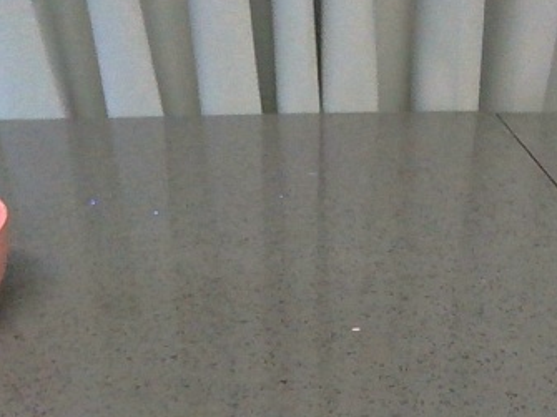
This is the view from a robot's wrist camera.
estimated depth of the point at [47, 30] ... 29 in.
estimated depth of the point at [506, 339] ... 13 in.
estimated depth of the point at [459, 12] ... 27 in.
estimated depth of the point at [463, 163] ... 23 in.
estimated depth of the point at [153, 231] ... 19 in.
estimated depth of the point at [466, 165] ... 23 in.
